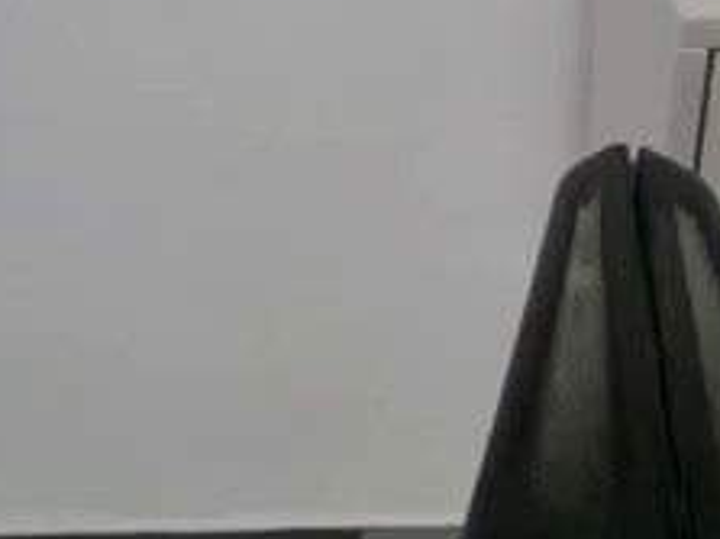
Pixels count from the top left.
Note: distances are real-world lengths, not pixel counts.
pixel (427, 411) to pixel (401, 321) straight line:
8.5 cm
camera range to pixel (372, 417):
68.6 cm
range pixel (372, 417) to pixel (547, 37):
29.8 cm
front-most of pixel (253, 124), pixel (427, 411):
Pixel (253, 124)
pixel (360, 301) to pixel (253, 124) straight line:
12.9 cm
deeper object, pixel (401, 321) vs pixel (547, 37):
Pixel (401, 321)
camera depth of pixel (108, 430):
70.7 cm
